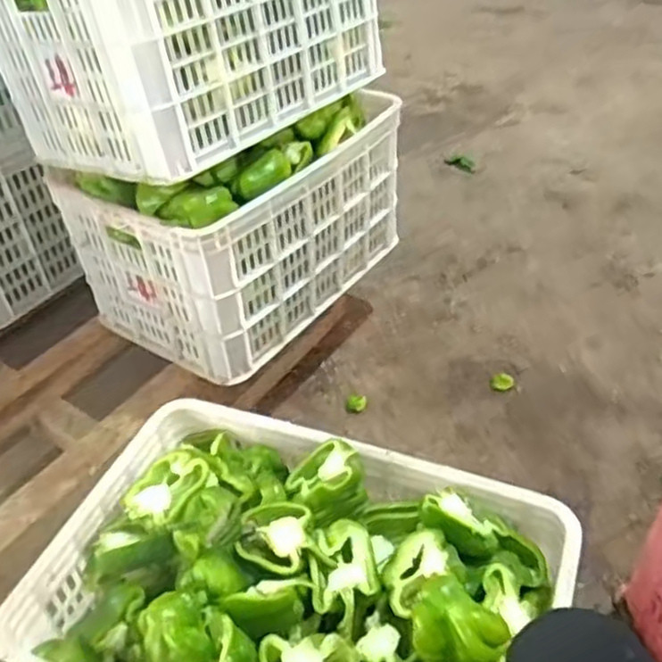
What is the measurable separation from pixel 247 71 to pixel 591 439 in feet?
2.617

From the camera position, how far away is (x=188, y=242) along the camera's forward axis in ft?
2.985

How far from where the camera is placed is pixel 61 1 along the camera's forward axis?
789mm

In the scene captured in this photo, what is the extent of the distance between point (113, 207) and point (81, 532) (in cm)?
44.4

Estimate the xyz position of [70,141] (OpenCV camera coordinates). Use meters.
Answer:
(-0.354, -0.258, 0.949)

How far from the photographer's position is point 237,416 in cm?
88.8

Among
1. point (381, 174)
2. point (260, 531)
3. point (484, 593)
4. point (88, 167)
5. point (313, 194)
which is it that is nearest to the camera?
point (484, 593)

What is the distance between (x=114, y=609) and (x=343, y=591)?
0.238 m

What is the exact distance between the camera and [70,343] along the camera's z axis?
50.06 inches

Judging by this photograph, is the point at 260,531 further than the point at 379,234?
No

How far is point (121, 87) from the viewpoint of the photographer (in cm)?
82.1

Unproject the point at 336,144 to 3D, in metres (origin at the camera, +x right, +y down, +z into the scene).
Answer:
(0.009, -0.284, 1.065)

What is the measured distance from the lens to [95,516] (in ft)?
2.569

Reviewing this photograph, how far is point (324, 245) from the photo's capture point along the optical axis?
112.6 centimetres

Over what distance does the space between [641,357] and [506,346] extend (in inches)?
9.84

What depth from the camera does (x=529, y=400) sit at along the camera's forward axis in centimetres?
123.9

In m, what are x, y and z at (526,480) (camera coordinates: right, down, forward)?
(0.322, 0.246, 1.148)

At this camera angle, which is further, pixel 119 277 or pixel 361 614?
pixel 119 277

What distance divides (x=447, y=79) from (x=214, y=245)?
1.562 m

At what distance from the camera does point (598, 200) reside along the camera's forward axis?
5.586ft

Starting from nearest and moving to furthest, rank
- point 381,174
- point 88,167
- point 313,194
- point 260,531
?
point 260,531
point 88,167
point 313,194
point 381,174

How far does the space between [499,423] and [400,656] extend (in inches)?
24.94

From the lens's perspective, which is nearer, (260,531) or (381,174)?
(260,531)
